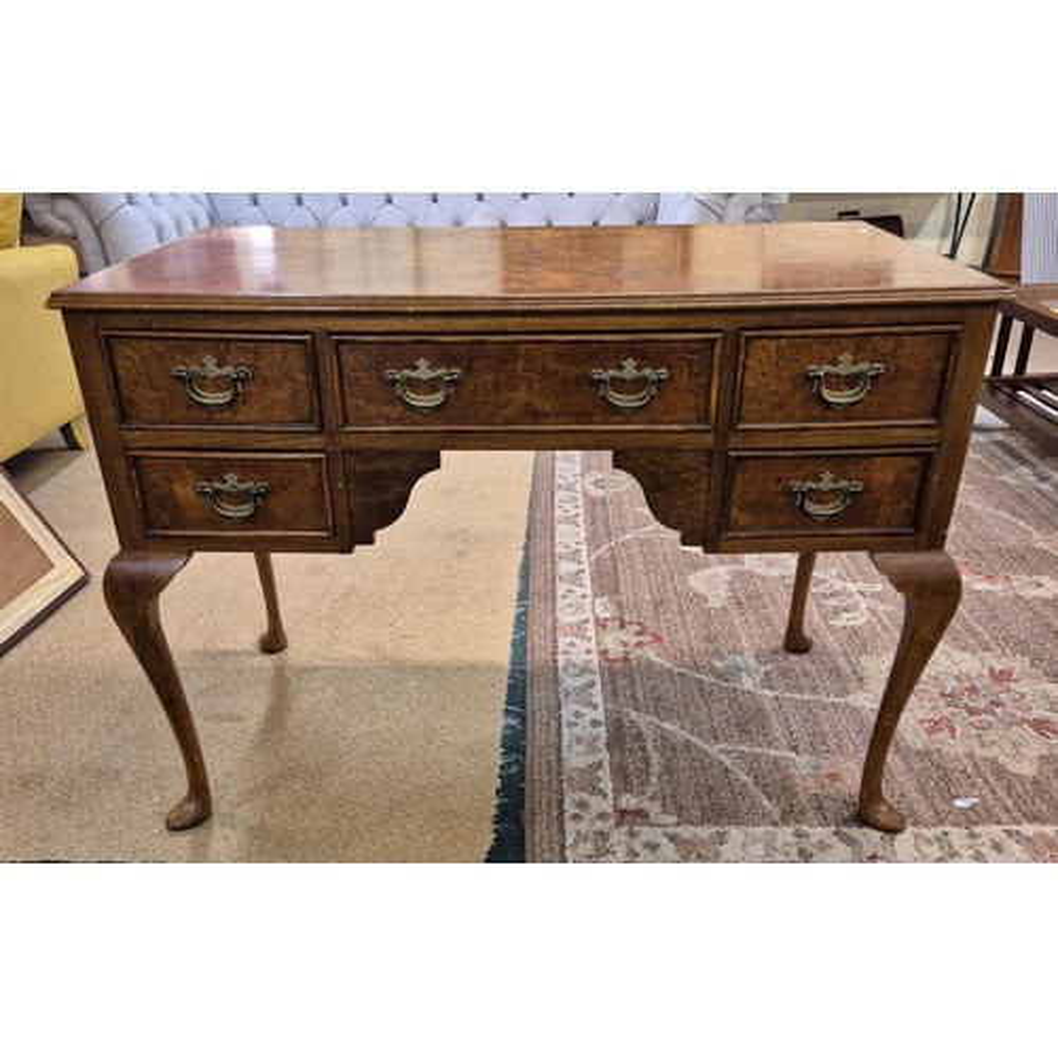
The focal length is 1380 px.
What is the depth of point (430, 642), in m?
2.27
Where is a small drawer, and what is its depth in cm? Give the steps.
Position in the image: (525, 381)
Opposite edges: (343, 381), (712, 381)
Span in pixels = 712 - 343 = 369 px
Actual span ≈ 46.1 cm
Distance = focal length × actual span / span in pixels = 1380 × 46.1 / 369 = 172.4 cm
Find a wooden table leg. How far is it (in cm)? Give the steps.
Position in the image: (157, 663)
Opposite edges: (130, 551), (199, 822)
Span in pixels = √((199 - 130)² + (822 - 551)²) = 280 px
Actual span ≈ 37.2 cm
Distance = focal length × actual span / span in pixels = 1380 × 37.2 / 280 = 183.3 cm
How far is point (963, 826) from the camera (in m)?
1.92
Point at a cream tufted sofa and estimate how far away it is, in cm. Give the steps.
Position in the image: (350, 212)
Opposite edges: (39, 219), (781, 199)
Span in pixels = √((781 - 39)² + (219 - 199)²) = 742 px
Actual span ≈ 177.1 cm
Distance = focal length × actual span / span in pixels = 1380 × 177.1 / 742 = 329.4 cm
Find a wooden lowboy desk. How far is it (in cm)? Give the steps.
Position in the image: (534, 367)
Opposite edges: (85, 392), (974, 400)
Span in pixels = √((974 - 85)² + (400 - 392)²) = 889 px
Actual span ≈ 112.3 cm
Distance = focal length × actual span / span in pixels = 1380 × 112.3 / 889 = 174.3 cm
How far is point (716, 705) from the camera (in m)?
2.13
